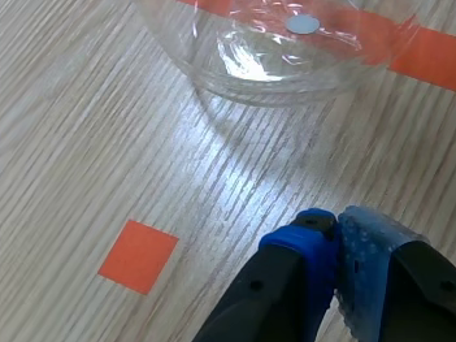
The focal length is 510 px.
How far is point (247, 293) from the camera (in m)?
0.089
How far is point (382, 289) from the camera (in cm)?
10.2
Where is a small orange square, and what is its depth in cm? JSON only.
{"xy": [138, 258], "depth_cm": 15.8}
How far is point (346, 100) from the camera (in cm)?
16.3
